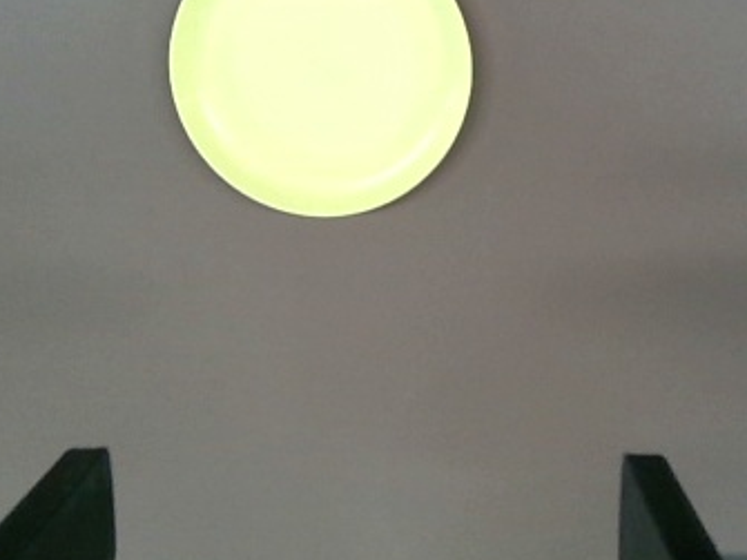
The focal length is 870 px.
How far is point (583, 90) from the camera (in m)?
0.541
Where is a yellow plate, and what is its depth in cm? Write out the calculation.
Position in the image: (322, 56)
Endpoints: (170, 65), (471, 65)
Span in the image = 471 - 170 = 301 px
Physical span ≈ 18.4 cm
Depth = focal length * physical span / span in the image = 870 * 18.4 / 301 = 53.2 cm
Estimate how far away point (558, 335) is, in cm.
57.5
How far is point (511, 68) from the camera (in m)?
0.539
